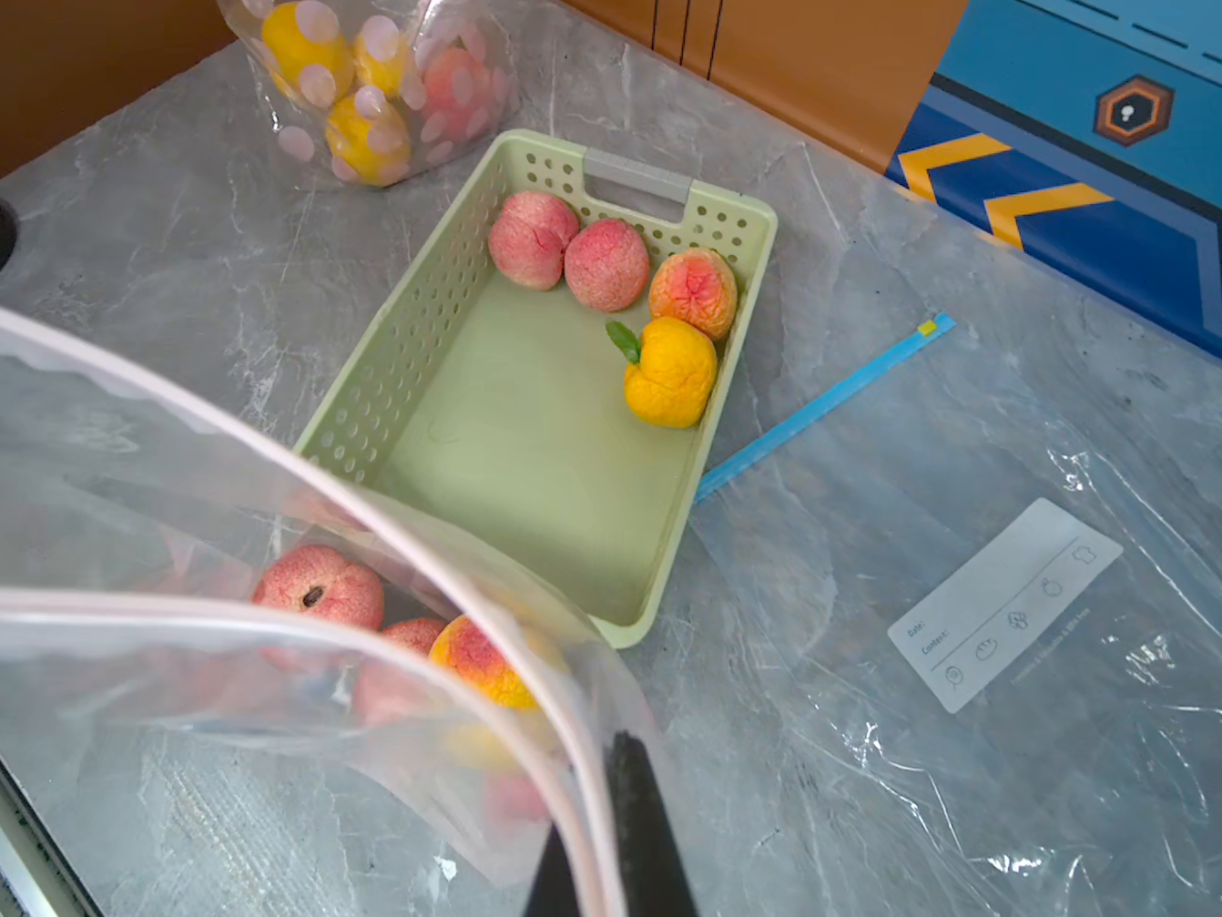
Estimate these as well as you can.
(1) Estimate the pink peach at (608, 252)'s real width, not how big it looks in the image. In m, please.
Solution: ~0.060 m.
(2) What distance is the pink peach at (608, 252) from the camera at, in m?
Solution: ~0.431 m.
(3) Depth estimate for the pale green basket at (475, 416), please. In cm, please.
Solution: ~43.5 cm.
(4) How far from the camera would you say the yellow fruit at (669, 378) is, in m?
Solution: ~0.391 m.
